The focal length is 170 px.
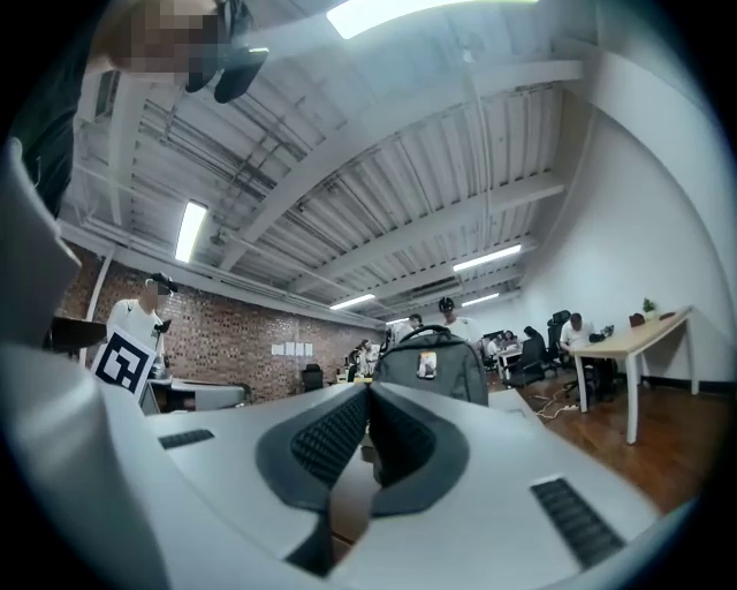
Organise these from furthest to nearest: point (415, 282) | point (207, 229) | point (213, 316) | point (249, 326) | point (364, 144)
point (415, 282) → point (249, 326) → point (213, 316) → point (207, 229) → point (364, 144)

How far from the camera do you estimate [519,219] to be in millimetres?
2409

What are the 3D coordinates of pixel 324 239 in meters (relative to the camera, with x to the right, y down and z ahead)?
(-0.665, -0.865, 2.663)

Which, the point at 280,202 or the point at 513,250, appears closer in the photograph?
the point at 280,202

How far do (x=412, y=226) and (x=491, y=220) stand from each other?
1469mm

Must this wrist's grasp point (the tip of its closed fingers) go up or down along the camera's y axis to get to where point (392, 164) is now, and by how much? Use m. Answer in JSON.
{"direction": "up", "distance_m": 1.445}

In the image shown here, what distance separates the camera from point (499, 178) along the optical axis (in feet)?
5.637

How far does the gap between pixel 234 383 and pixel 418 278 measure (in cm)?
437.9

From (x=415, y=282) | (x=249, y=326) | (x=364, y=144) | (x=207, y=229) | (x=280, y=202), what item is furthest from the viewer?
(x=415, y=282)

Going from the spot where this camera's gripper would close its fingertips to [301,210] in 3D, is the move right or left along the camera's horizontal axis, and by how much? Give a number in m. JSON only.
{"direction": "left", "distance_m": 0.828}

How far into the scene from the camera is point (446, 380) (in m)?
0.411

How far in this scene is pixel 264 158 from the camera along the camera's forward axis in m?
1.341

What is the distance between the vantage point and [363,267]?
362.2cm

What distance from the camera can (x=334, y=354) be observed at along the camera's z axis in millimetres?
4806

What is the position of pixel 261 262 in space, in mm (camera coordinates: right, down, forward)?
(-1975, -596, 3004)

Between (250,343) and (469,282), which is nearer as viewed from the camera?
(250,343)

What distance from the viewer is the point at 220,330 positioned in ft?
8.495

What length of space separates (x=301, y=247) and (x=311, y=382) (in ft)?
8.677

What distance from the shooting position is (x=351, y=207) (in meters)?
2.154

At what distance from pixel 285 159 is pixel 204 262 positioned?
2669 millimetres

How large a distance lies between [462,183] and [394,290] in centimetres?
283.0

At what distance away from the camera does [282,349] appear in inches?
140.36

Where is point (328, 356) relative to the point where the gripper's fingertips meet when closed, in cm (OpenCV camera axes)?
(-102.3, 169.3, 450.4)

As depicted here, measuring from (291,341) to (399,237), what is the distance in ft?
10.602

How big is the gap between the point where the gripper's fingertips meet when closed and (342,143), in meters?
1.687

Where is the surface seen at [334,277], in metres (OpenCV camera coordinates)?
(-0.594, -0.309, 3.246)

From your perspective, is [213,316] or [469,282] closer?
[213,316]
